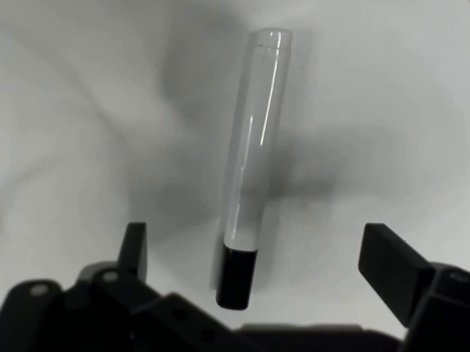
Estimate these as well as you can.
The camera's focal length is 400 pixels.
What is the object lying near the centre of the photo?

It is a white marker with a black end.

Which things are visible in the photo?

The photo shows a marker, a pale surface, and the dark jaws of a gripper.

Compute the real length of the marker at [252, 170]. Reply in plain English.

It's about 14.7 cm long.

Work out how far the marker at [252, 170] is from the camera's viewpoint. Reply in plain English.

Approximately 20.3 cm.

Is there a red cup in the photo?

No, there is no red cup in the photo.

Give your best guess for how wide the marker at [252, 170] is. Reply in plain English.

It's about 2.2 cm across.

